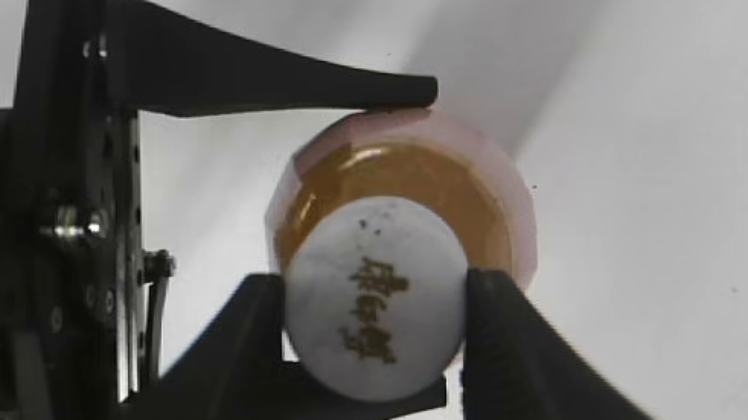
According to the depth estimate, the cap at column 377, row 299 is 11 cm from the camera.
